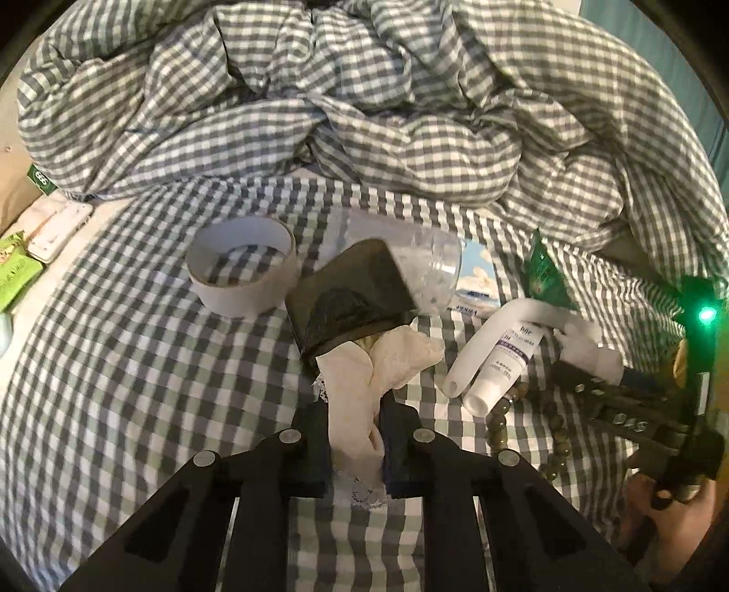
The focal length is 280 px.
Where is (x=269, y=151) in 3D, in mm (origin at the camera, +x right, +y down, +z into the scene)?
(-93, -177, 265)

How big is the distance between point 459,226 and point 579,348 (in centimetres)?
17.4

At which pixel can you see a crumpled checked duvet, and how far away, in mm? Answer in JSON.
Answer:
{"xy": [364, 91], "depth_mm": 238}

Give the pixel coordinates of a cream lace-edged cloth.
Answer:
(364,378)

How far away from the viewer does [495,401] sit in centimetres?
15.6

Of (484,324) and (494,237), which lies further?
(494,237)

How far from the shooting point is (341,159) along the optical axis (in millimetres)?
281

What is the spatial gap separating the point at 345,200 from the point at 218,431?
0.239 meters

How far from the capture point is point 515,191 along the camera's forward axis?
0.299 meters

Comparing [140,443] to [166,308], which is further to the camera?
[166,308]

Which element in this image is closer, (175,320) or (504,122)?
(175,320)

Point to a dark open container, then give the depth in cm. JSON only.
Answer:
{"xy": [350, 295], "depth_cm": 12.5}

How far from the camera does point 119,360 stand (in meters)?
0.141

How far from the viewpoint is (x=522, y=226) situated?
0.307 m

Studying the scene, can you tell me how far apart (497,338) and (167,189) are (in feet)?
1.178

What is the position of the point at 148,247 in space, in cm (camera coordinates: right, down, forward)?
(-19.2, -6.1, 20.7)

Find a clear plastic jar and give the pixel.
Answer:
(419, 258)

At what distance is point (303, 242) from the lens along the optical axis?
0.234 m

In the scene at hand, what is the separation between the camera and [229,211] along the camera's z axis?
0.823 feet

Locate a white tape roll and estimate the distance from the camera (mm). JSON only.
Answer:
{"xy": [243, 269], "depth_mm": 211}

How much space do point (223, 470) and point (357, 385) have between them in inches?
2.14

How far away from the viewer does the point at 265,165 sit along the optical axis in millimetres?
277
